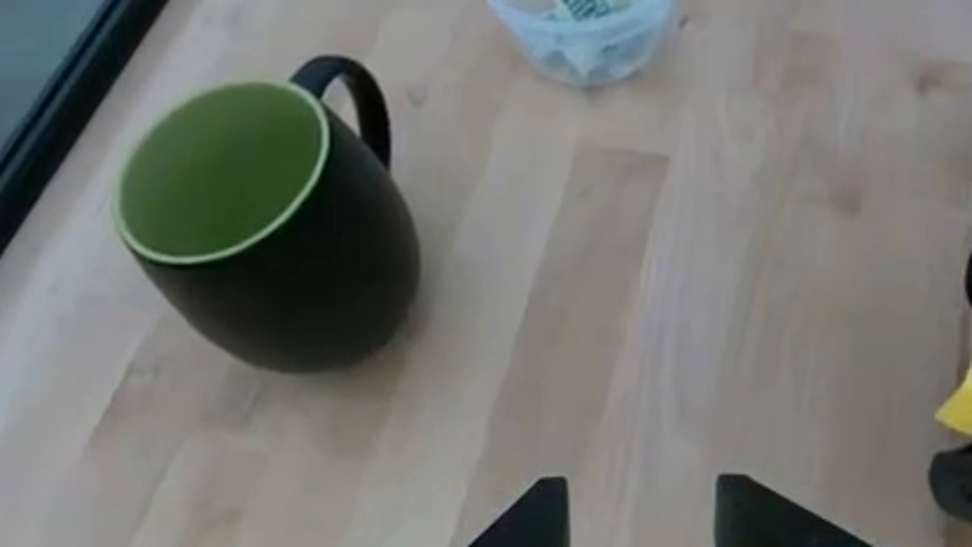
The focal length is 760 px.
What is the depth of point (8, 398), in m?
0.371
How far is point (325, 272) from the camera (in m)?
0.279
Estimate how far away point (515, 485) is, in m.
0.315
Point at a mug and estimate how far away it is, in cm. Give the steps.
Position in the image: (251, 183)
Edge pixels: (227, 88), (315, 371)
Size in pixels = sqrt((315 - 227)^2 + (371 - 88)^2) = 296 px
Actual size ≈ 11.5 cm
Distance from the camera = focal length * actual size / size in pixels = 760 * 11.5 / 296 = 29.5 cm
